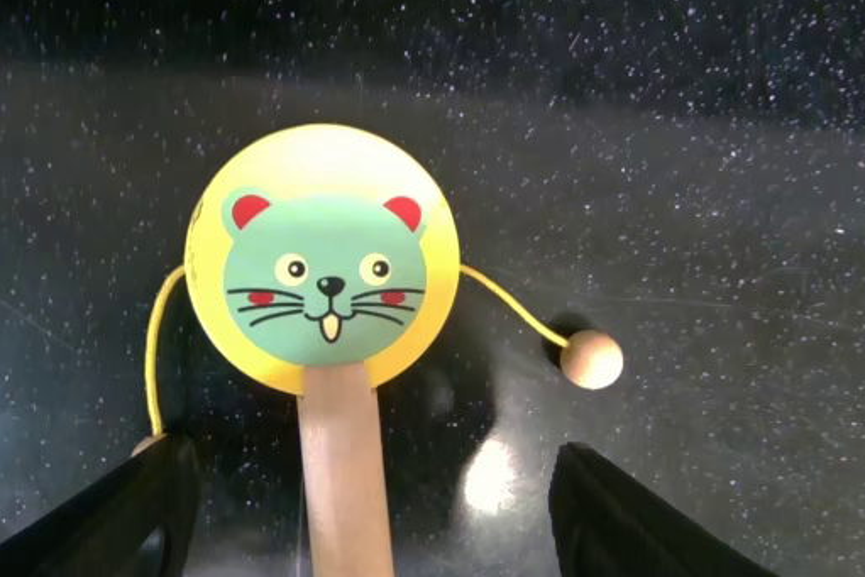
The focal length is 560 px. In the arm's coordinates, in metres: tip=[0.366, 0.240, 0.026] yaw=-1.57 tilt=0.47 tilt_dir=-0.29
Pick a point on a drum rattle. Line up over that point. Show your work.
Drum rattle: at (324, 291)
Going straight down, the gripper lands at: (376, 447)
Error right in the image ≈ -0.010 m
Error up in the image ≈ 0.029 m
Image right, in the arm's axes = (cos(yaw), sin(yaw)) = (cos(-1.57), sin(-1.57)) = (0.001, -1.000)
Image up, in the arm's axes = (-sin(yaw), cos(yaw)) = (1.000, 0.001)
Move = error right * image right + error up * image up = -0.010 * (0.001, -1.000) + 0.029 * (1.000, 0.001) = (0.029, 0.010) m
Goal = tip + move = (0.366, 0.240) + (0.029, 0.010) = (0.395, 0.250) m
Length of the move = sqrt(0.029^2 + 0.010^2) = 0.031 m
Lined up before the move (within 0.02 m)? 0.031 >= 0.02, so no
